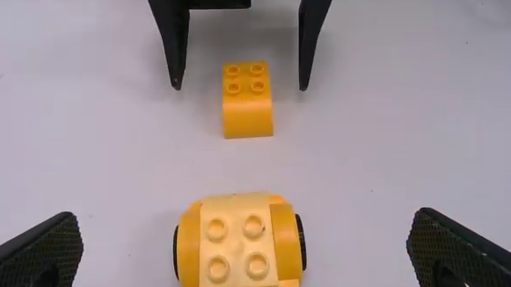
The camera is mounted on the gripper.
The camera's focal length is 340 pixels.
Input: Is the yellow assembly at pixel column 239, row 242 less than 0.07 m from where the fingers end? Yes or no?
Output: yes
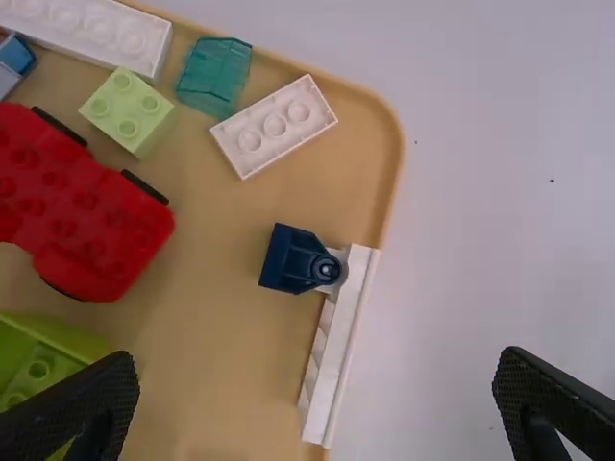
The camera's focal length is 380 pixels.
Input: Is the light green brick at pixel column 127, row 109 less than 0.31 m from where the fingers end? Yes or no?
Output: yes
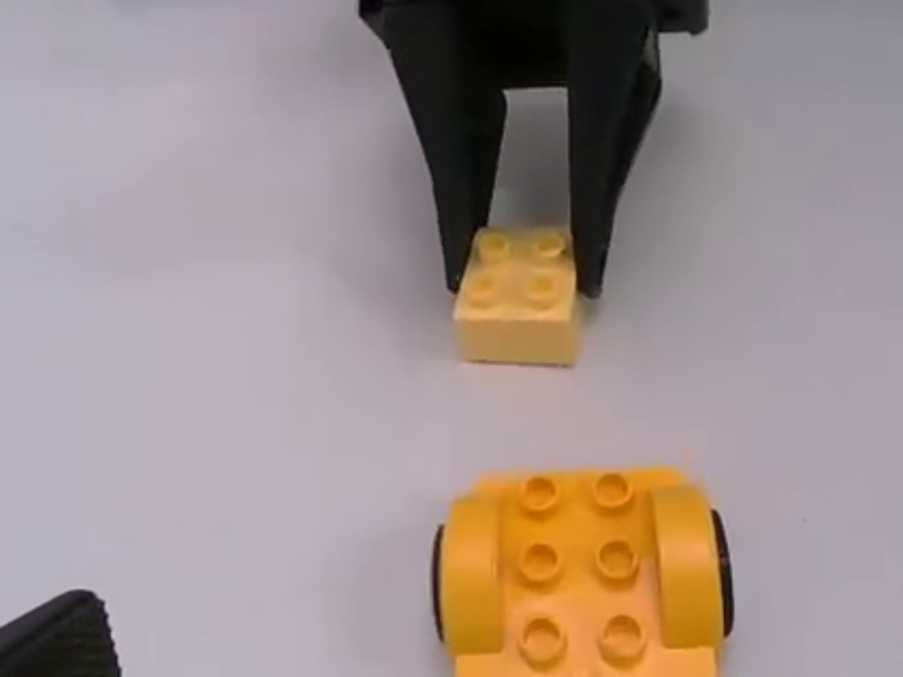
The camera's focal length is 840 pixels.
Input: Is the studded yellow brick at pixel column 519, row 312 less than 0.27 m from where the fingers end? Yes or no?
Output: yes
